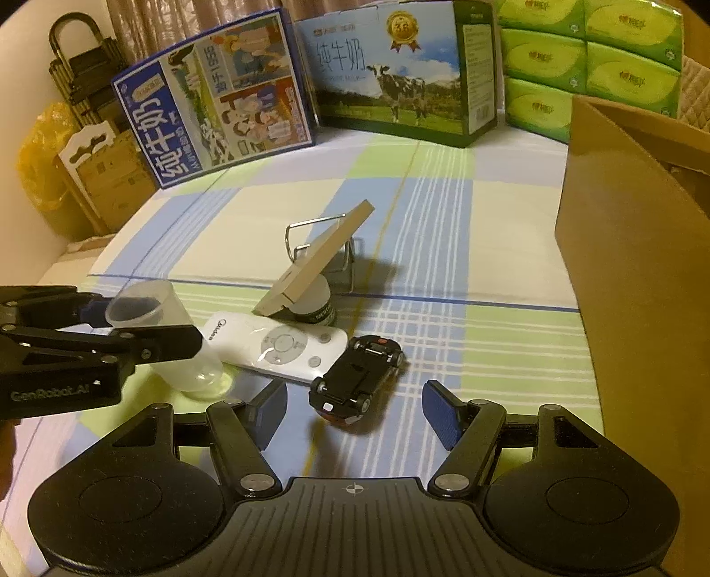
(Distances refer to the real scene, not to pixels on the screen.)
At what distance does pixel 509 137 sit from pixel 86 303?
501 mm

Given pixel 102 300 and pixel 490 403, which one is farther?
pixel 102 300

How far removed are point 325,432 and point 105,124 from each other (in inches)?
65.05

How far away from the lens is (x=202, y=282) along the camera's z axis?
0.290 metres

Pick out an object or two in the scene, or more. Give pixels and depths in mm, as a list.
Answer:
- small dark-labelled jar [317, 306]: 213 mm
- black toy car [357, 377]: 175 mm
- open cardboard box [630, 275]: 120 mm
- white remote control [275, 340]: 211 mm
- tan square plate [317, 262]: 190 mm

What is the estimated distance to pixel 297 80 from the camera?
36.9 centimetres

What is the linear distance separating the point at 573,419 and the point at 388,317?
0.515 ft

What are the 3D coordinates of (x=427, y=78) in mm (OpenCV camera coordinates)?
(90, -276, 325)

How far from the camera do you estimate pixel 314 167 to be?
399 millimetres

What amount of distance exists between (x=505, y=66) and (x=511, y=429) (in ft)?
1.608

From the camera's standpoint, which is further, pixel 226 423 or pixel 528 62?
pixel 528 62

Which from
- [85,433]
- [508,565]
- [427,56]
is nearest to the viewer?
[508,565]

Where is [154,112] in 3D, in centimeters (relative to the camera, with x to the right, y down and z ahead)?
(-29.6, -29.2, 36.7)

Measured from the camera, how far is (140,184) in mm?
911

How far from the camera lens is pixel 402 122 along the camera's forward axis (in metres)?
0.402

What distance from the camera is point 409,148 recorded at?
0.393 meters

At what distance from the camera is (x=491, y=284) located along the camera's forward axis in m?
0.226

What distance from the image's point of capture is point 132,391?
218 millimetres
